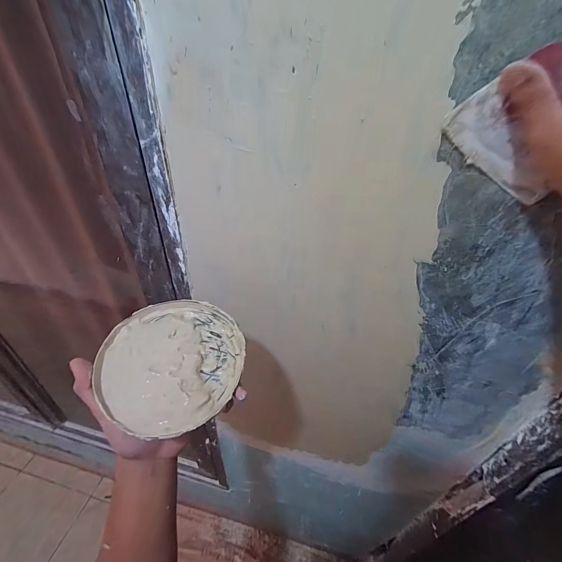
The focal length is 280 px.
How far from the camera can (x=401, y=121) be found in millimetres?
264

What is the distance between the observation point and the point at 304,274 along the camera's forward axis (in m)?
0.39

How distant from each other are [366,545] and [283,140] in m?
1.39

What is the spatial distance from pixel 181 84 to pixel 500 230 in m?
0.37

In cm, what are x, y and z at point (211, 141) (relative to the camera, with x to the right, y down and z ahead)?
(-8.0, -16.0, 31.8)

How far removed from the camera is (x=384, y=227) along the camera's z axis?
329mm

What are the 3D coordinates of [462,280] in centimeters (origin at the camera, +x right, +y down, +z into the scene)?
(22.2, -0.1, 34.0)

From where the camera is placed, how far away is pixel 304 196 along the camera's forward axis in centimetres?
33.0

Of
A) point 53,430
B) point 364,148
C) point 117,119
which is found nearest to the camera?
point 364,148

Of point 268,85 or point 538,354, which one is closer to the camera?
point 268,85

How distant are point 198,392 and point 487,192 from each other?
1.163 ft

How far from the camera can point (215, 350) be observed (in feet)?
1.05

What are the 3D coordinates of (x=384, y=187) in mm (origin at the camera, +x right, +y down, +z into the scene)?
(113, -102, 301)

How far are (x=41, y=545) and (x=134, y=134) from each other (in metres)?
1.63

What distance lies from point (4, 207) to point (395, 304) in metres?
1.14

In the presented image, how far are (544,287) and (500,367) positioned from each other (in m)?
0.14

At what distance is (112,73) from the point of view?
310 mm

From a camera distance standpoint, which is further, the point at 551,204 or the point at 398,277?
the point at 398,277

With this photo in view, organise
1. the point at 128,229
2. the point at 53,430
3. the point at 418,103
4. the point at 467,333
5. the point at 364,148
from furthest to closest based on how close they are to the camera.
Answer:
the point at 53,430
the point at 128,229
the point at 467,333
the point at 364,148
the point at 418,103

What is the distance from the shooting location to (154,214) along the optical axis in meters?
0.41

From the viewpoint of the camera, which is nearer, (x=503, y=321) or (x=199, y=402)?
(x=199, y=402)

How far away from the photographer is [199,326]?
1.111 ft

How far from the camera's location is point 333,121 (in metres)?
0.28
